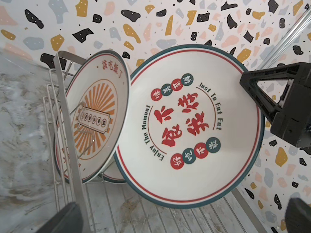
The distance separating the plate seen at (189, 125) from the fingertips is 19.1 centimeters.
